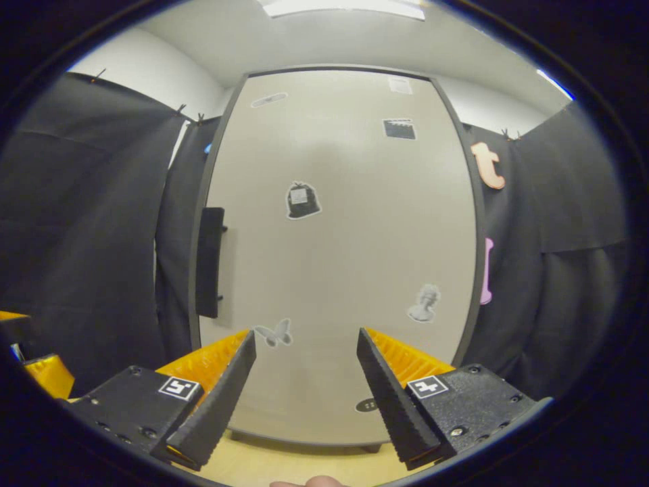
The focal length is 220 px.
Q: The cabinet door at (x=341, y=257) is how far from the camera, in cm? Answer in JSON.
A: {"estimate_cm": 25.3}
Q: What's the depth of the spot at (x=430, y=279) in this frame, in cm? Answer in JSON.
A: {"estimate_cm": 24.2}
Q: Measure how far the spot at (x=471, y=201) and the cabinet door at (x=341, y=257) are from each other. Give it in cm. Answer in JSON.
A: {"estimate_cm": 20.2}
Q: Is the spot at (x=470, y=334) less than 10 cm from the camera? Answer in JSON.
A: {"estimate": false}
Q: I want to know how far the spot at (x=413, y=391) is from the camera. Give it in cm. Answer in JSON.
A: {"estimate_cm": 6.2}
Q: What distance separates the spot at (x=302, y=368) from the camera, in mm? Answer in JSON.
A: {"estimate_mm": 241}
